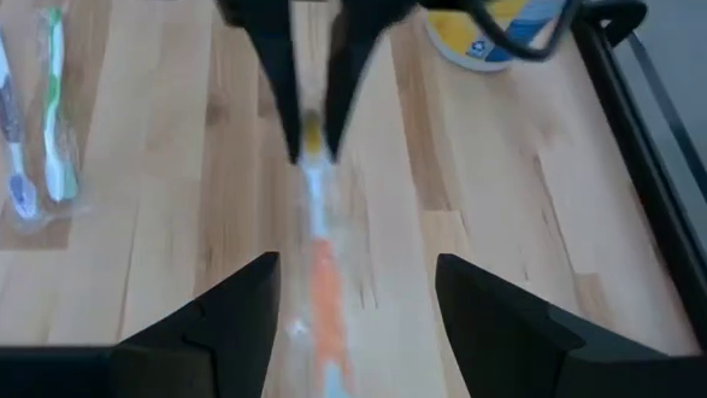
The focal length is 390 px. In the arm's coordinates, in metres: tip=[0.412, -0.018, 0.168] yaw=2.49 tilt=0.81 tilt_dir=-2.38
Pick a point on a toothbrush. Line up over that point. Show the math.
Toothbrush: at (23, 194)
Spot straight below the gripper: (293, 337)
Error right in the picture ≈ -0.195 m
Error up in the picture ≈ 0.089 m
Picture right, in the arm's axes = (cos(yaw), sin(yaw)) = (cos(2.49), sin(2.49)) = (-0.795, 0.606)
Picture up, in the arm's axes = (-sin(yaw), cos(yaw)) = (-0.606, -0.795)
Move = error right · picture right + error up · picture up = -0.195 · (-0.795, 0.606) + 0.089 · (-0.606, -0.795) = (0.101, -0.189) m
Goal = tip + move = (0.412, -0.018) + (0.101, -0.189) = (0.513, -0.207) m
Distance to move = √(0.101² + (-0.189)²) = 0.214 m
Lined up already (within 0.02 m)? 0.214 ≥ 0.02, so no
